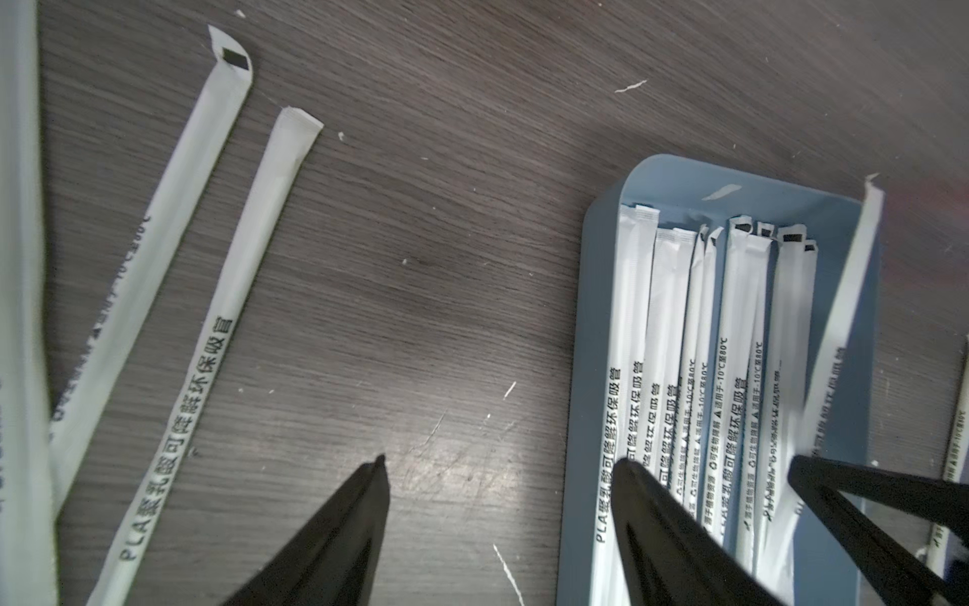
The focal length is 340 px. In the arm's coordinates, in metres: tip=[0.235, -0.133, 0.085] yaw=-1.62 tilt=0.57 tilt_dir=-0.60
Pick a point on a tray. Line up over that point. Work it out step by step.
Tray: at (594, 324)
Going straight down, the gripper lands at: (441, 405)
Gap right in the picture ≈ 0.068 m
Gap up in the picture ≈ 0.037 m
Picture right, in the arm's axes = (cos(yaw), sin(yaw)) = (cos(-1.62), sin(-1.62)) = (-0.049, -0.999)
Picture up, in the arm's axes = (-sin(yaw), cos(yaw)) = (0.999, -0.049)
Move = gap right × picture right + gap up × picture up = 0.068 × (-0.049, -0.999) + 0.037 × (0.999, -0.049) = (0.034, -0.070) m
New position = tip + move = (0.235, -0.133) + (0.034, -0.070) = (0.269, -0.203) m
Length of the move = √(0.034² + (-0.070)²) = 0.078 m
Lined up before the move (within 0.02 m)? 0.078 ≥ 0.02, so no
